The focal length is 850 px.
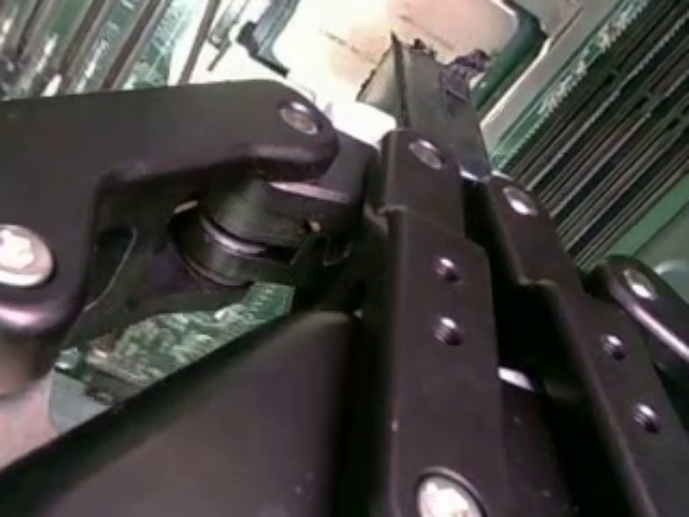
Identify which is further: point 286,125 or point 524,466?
point 286,125

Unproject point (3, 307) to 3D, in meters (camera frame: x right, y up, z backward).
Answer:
(-0.027, -0.004, -0.067)

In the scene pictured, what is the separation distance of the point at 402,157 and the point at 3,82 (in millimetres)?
108

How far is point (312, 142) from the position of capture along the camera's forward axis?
11.0cm

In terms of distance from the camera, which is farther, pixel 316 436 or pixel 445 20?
pixel 445 20

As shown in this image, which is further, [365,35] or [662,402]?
[365,35]

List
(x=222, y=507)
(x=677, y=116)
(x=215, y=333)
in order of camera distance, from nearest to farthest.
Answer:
(x=222, y=507)
(x=677, y=116)
(x=215, y=333)

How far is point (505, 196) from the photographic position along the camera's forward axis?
12.5 centimetres

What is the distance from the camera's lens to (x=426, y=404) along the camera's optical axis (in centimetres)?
7.5

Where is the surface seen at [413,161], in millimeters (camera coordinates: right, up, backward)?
(10, 14, -118)

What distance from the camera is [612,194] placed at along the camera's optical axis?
212 mm

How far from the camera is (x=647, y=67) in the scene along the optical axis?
0.190 metres

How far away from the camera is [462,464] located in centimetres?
7.1

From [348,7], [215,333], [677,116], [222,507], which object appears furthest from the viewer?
[215,333]

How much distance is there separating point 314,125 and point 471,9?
0.246 ft

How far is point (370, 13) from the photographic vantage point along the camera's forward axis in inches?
6.95

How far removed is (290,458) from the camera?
7.3 centimetres

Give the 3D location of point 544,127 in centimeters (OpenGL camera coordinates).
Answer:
(4.7, 3.1, -19.9)

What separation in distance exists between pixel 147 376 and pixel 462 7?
144 millimetres

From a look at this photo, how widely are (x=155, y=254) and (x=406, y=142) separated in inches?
1.54

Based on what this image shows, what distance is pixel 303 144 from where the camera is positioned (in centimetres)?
10.8
